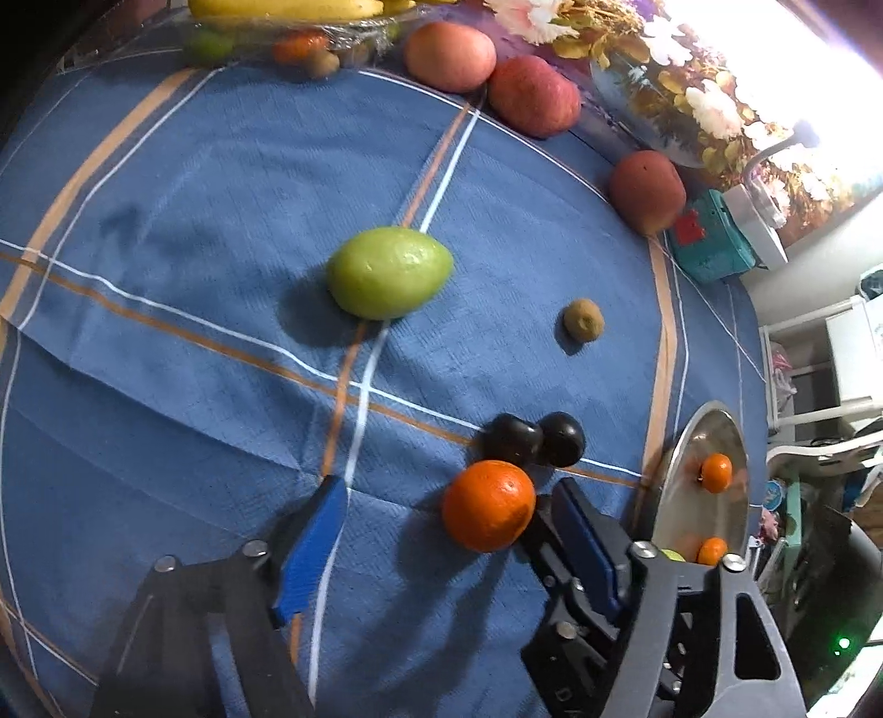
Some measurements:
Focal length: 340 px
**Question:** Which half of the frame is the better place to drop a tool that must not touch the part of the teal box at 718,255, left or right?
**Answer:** Left

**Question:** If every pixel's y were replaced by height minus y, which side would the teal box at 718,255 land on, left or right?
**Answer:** Right

